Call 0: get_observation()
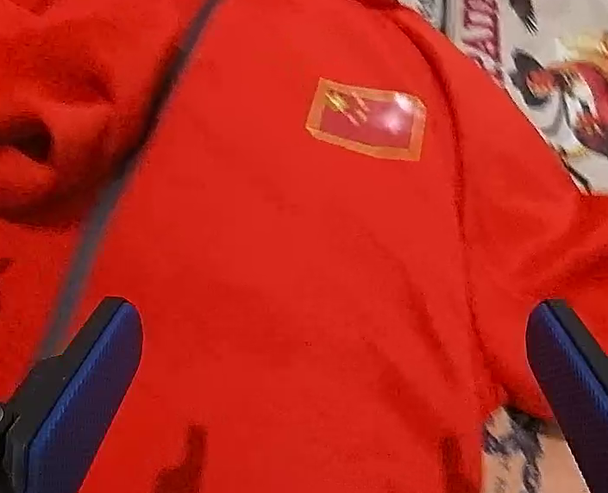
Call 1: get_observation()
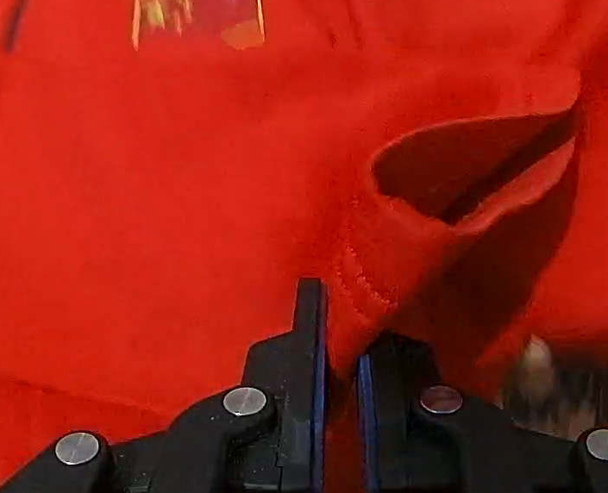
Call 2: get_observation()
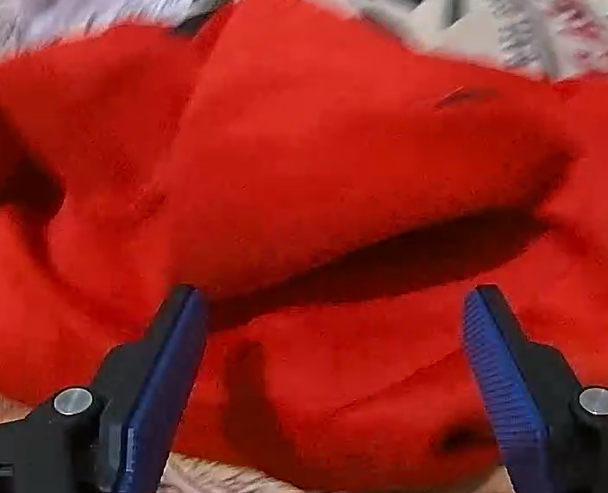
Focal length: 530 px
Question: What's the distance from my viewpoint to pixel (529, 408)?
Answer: About 7.7 centimeters.

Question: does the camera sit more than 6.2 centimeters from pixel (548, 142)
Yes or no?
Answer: yes

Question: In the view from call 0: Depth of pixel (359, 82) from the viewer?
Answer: Somewhere near 29.2 centimeters.

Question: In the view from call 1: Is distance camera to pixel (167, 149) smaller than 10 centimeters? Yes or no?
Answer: no

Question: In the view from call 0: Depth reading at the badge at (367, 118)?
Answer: The badge at (367, 118) sits about 28.0 centimeters away.

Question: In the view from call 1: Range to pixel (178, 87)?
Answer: 17.2 centimeters or so.

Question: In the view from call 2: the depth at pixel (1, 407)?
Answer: About 21.2 centimeters.

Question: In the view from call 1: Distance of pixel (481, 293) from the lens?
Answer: Roughly 14.2 centimeters from the viewpoint.

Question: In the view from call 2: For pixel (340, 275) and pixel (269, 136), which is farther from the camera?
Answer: Pixel (340, 275) is farther.

